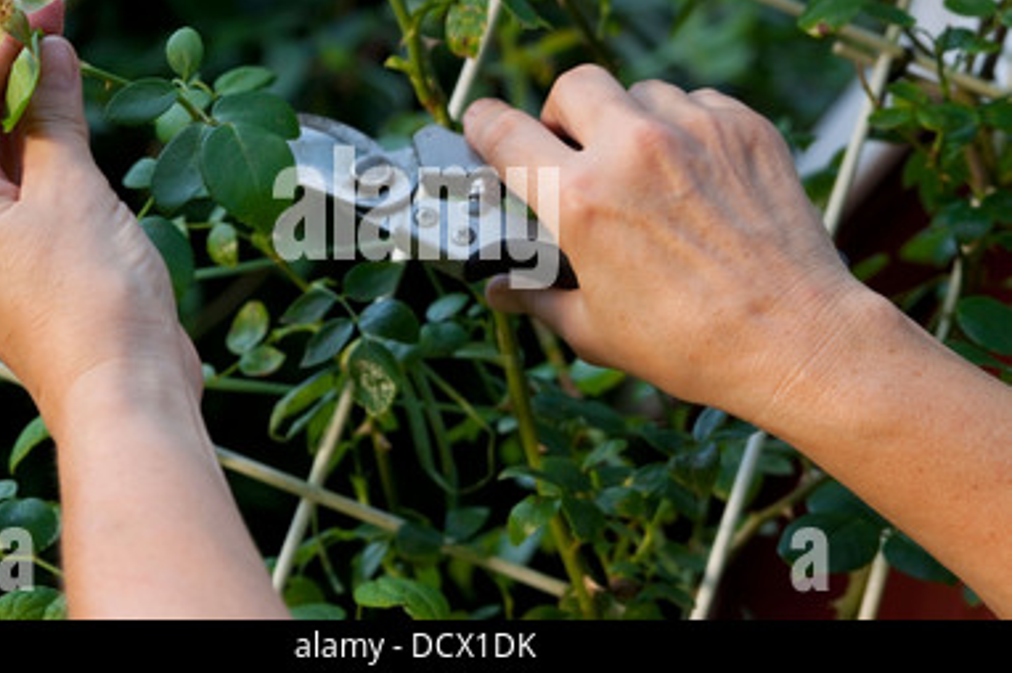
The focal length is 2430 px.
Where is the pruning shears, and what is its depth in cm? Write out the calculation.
Location: (417, 205)
Endpoints: (292, 152), (576, 279)
Size in the image = √((576 − 292)² + (279 − 152)²) = 311 px
True size ≈ 11.3 cm
Depth = focal length × true size / size in the image = 2430 × 11.3 / 311 = 88.3 cm
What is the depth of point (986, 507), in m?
0.795
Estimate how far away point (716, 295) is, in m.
0.818
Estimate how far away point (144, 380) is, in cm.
73.9
